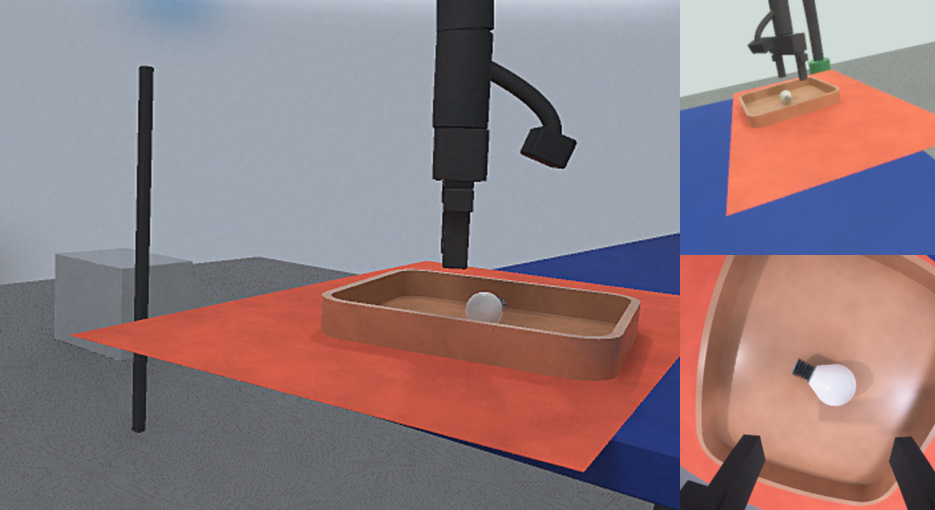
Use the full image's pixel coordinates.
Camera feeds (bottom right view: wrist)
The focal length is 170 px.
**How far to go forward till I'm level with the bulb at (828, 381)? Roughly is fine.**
3 centimeters

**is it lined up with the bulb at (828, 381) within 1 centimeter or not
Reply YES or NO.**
NO

